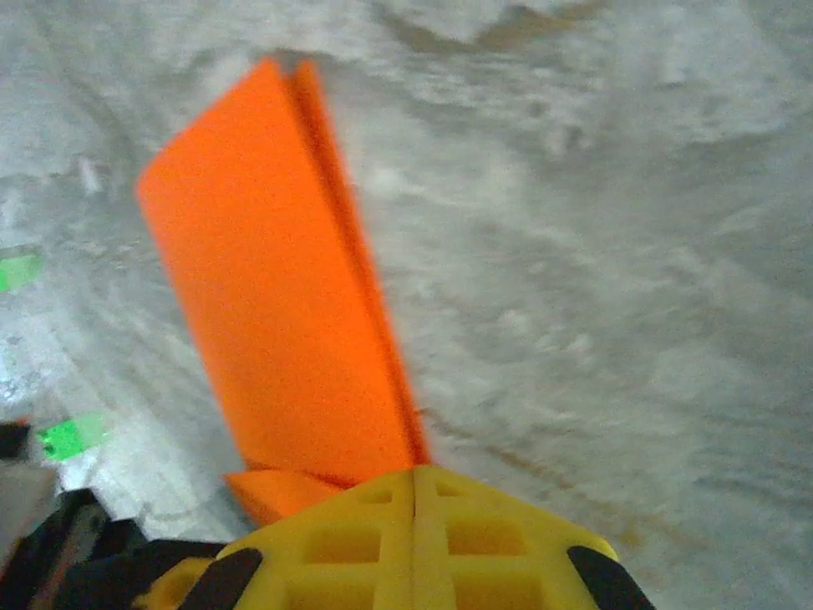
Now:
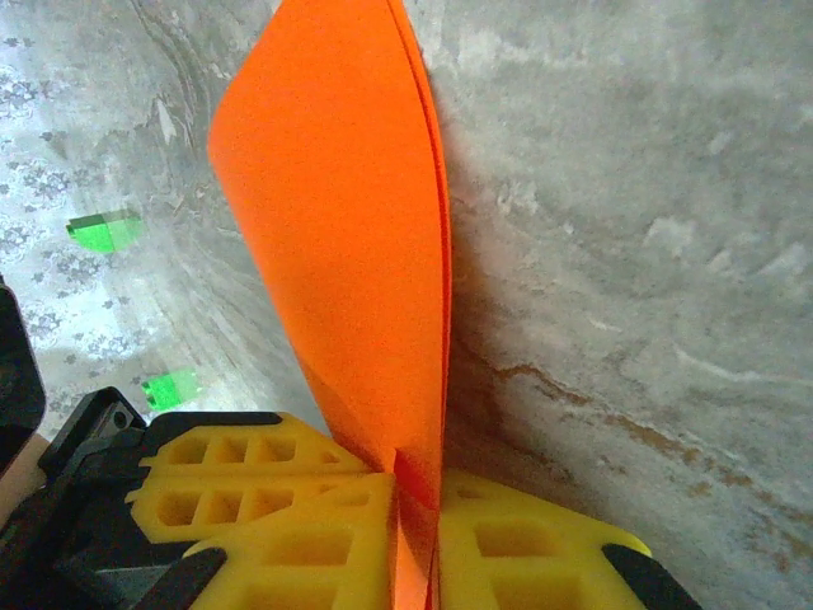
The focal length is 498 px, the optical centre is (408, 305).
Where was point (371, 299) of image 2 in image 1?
[299, 354]
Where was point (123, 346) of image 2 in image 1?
[11, 391]
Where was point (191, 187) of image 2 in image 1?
[115, 240]
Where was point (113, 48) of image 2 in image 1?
[28, 100]
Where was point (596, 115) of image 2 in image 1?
[463, 239]
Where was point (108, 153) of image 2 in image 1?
[10, 192]
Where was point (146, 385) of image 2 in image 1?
[44, 434]
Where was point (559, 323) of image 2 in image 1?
[446, 377]
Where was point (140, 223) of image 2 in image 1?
[44, 263]
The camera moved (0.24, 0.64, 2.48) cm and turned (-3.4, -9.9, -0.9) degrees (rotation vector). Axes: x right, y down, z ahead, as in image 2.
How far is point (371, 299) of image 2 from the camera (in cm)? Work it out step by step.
In image 1: (299, 354)
Lens distortion: small
Without the rotation = (299, 354) rotated by (3.4, 9.9, 0.9) degrees = (386, 322)
Shift in y = 322 - 299 = 23 px
Pixels from centre = 322 - 305 = 17 px
Depth = (focal length * move down - pixels from centre * move ahead) / shift = (498 * 0.64 - 17 * 2.48) / 23 = (318.72 - 42.16) / 23 = 276.56 / 23 = 12.0 cm
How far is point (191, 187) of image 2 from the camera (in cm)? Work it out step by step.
In image 1: (115, 240)
Lens distortion: small
Without the rotation = (115, 240) rotated by (3.4, 9.9, 0.9) degrees = (220, 212)
Shift in x = 220 - 191 = 29 px
Pixels from centre = 220 - 408 = -188 px
Depth = (focal length * move right - pixels from centre * move ahead) / shift = (498 * 0.24 - (-188) * 2.48) / 29 = (119.52 - (-466.24)) / 29 = 585.76 / 29 = 20.2 cm
